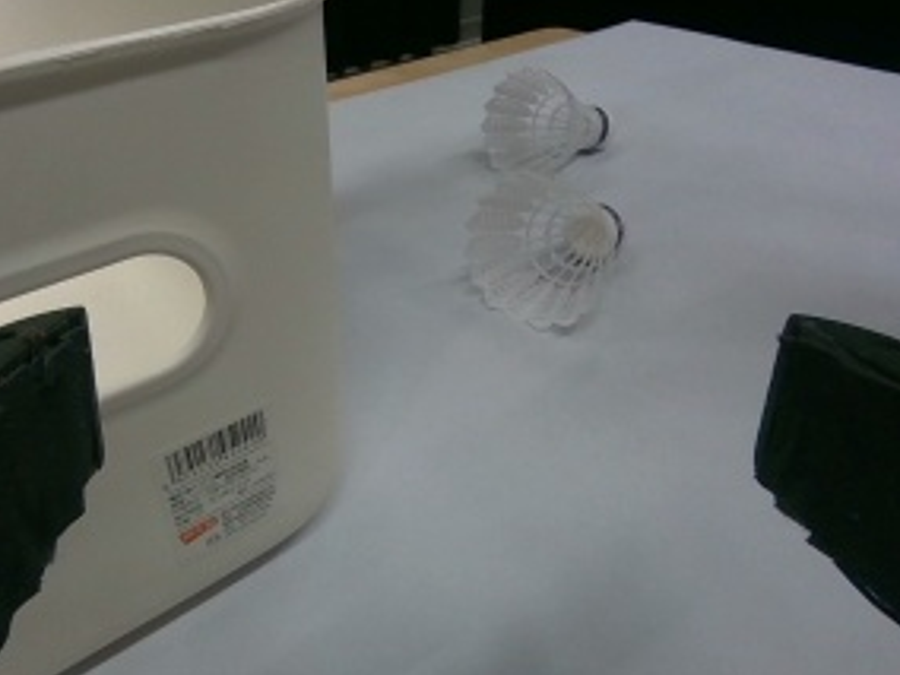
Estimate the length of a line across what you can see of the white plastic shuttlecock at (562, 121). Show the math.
True size ≈ 7.3 cm
Edge pixels: (487, 116), (607, 124)
Size in pixels = sqrt((607 - 487)^2 + (124 - 116)^2) = 120 px
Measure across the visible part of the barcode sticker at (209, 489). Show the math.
True size ≈ 2.5 cm
Edge pixels: (172, 507), (270, 461)
Size in pixels = sqrt((270 - 172)^2 + (507 - 461)^2) = 108 px
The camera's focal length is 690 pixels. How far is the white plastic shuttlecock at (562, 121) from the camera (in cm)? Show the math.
Distance from the camera = focal length * true size / size in pixels = 690 * 7.3 / 120 = 42.0 cm
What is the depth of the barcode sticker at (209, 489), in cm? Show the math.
Distance from the camera = focal length * true size / size in pixels = 690 * 2.5 / 108 = 16.0 cm
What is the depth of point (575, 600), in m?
0.185
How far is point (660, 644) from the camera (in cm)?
17.4
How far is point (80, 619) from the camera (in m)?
0.159
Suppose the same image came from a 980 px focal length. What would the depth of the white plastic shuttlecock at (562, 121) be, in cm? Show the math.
Distance from the camera = focal length * true size / size in pixels = 980 * 7.3 / 120 = 59.6 cm
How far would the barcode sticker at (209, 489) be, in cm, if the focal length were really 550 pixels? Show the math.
Distance from the camera = focal length * true size / size in pixels = 550 * 2.5 / 108 = 12.7 cm
